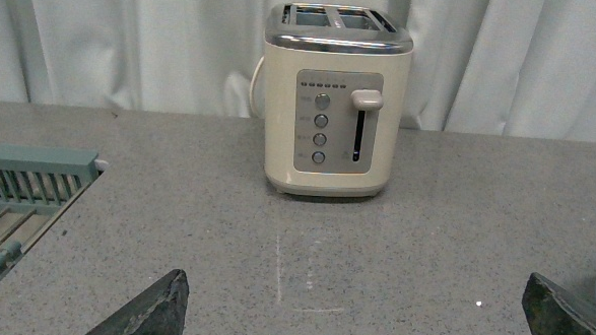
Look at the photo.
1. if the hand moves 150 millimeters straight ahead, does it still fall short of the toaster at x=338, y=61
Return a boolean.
True
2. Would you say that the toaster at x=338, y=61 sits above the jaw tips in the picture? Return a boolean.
True
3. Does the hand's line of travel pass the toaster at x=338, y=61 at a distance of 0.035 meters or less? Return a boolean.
True
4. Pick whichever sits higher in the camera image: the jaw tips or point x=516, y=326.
The jaw tips
